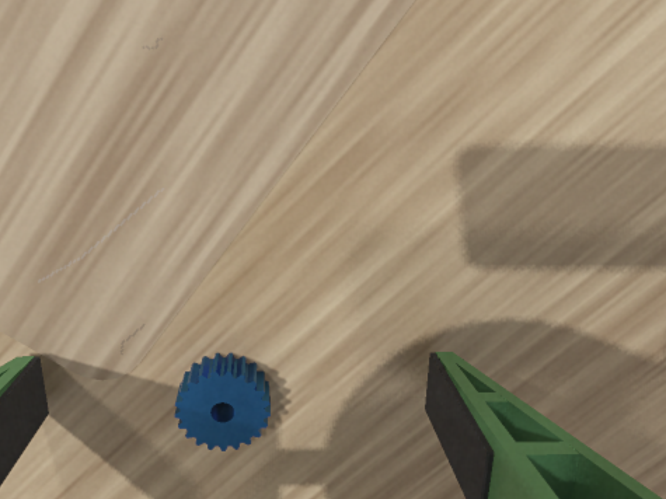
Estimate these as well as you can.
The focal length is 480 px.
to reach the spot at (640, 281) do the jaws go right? Yes.
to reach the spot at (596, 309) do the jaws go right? Yes.
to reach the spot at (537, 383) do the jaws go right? Yes.
